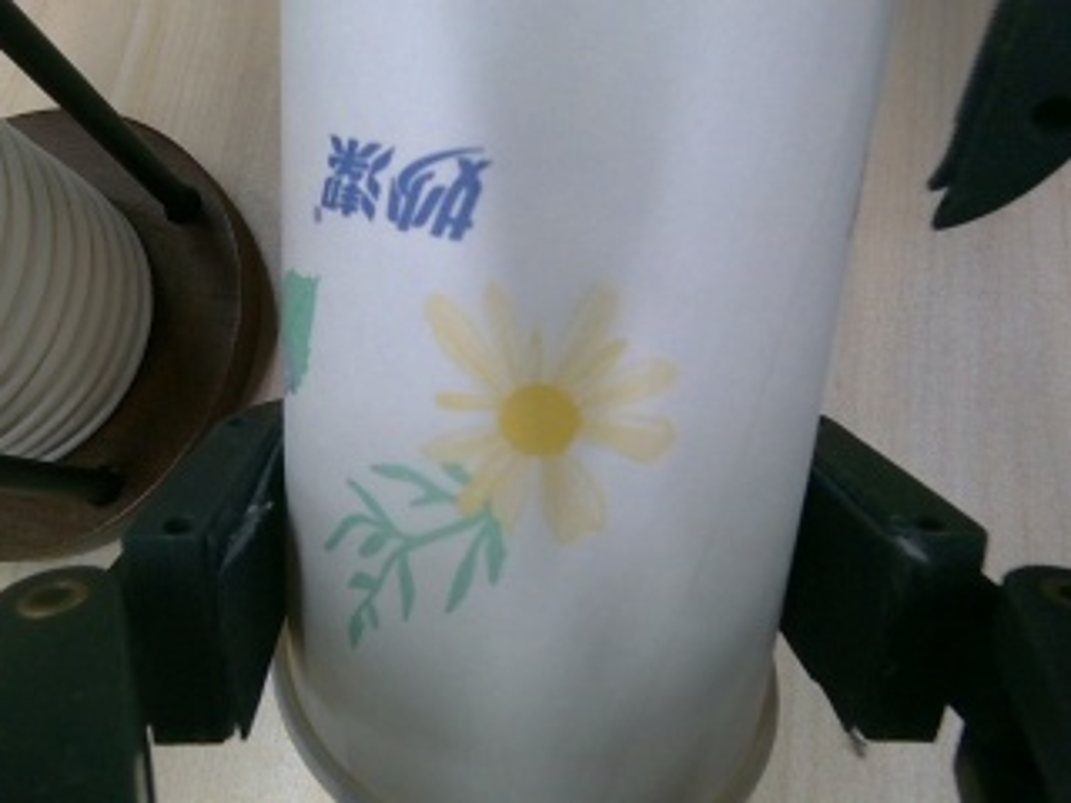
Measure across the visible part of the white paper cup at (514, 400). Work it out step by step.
True size ≈ 4.3 cm
Endpoints: (288, 398), (817, 403)
Apparent size = √((817 − 288)² + (403 − 398)²) = 529 px
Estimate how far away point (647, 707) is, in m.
0.058
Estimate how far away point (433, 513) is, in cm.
5.4
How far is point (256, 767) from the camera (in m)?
0.148
